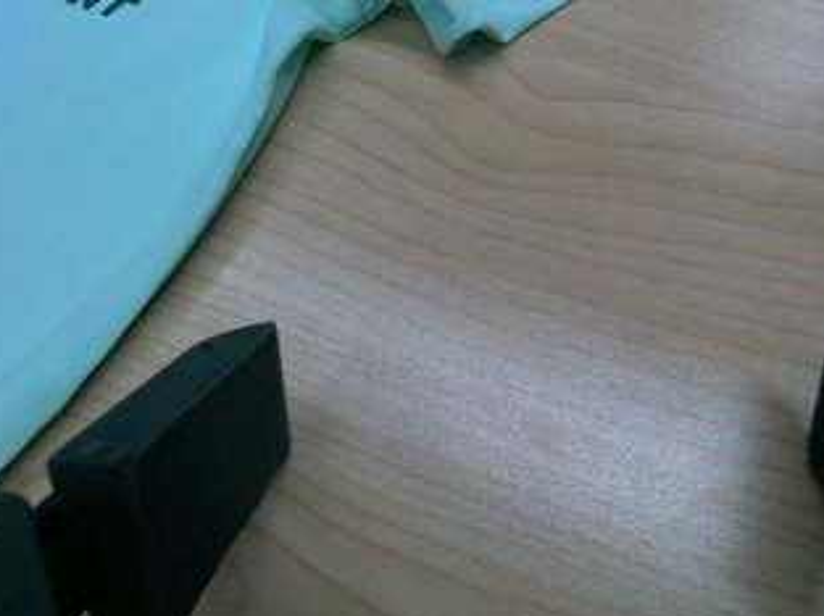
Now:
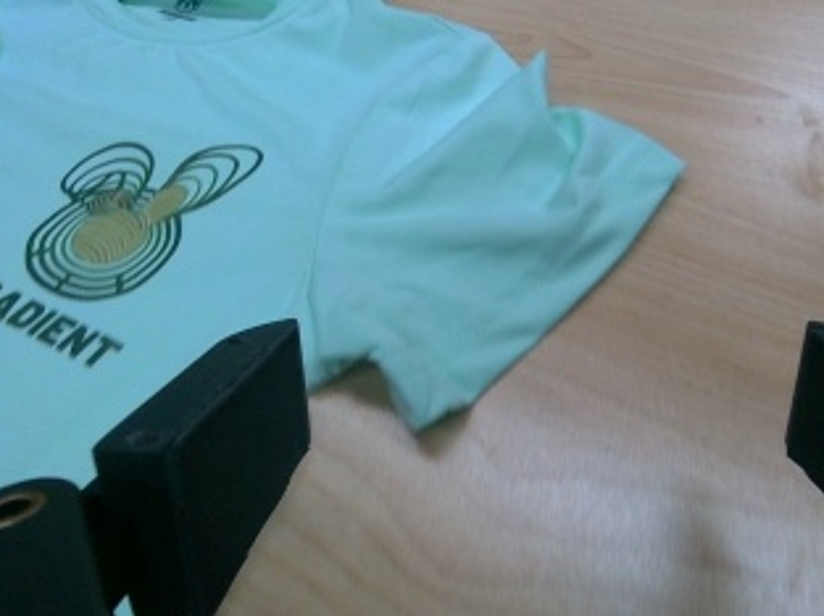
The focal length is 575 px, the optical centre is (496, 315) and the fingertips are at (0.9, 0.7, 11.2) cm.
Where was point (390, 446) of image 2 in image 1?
[426, 76]
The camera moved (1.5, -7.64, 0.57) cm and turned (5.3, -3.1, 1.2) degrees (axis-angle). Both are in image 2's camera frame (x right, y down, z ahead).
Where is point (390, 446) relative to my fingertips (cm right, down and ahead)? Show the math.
In image 1: (426, 76)
Lens distortion: small
Corrected for the turn = (426, 76) rotated by (-5.3, 3.1, -1.2) degrees = (455, 138)
Shift in y = 138 − 446 = -308 px
Pixels from centre = 138 − 315 = -177 px
Depth = (focal length × move down − pixels from centre × move ahead) / shift = (575 × (-7.64) − (-177) × 0.57) / (-308) = (-4393 − (-100.89)) / (-308) = -4292.11 / (-308) = 13.9 cm
Right of the camera = (x − centre x) × depth / focal length = (390 − 496) × 13.9 / 575 = -2.6 cm
Down from the camera = (y − centre y) × depth / focal length = (446 − 315) × 13.9 / 575 = 3.2 cm
From the fingertips = (right, down, depth) − fingertips = (-2.6, 3.2, 13.9) − (0.9, 0.7, 11.2) = (-3.5, 2.5, 2.7) cm
Would the fingertips close on that exact spot? no
